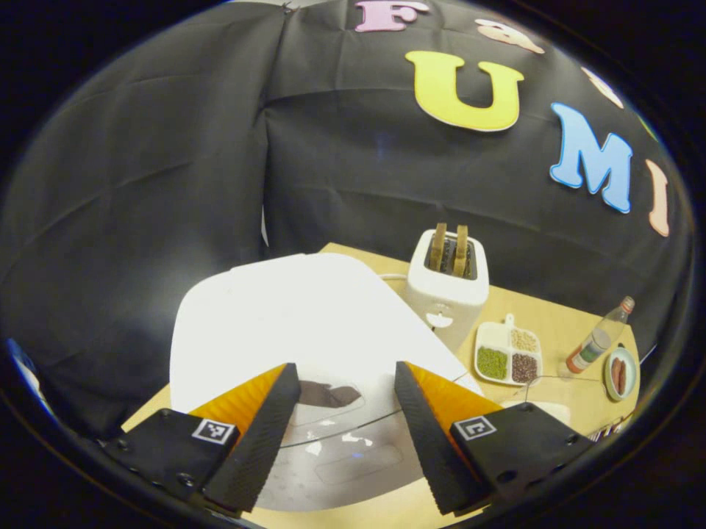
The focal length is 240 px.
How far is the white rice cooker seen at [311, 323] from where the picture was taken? ~22 cm.
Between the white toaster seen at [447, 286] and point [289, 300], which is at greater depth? The white toaster seen at [447, 286].
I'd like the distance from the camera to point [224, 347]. ~18 cm.
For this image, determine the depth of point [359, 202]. ~75 cm.
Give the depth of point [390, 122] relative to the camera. ~57 cm.
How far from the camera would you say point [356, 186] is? ~72 cm.
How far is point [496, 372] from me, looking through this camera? ~35 cm.
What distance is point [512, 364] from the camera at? ~36 cm.
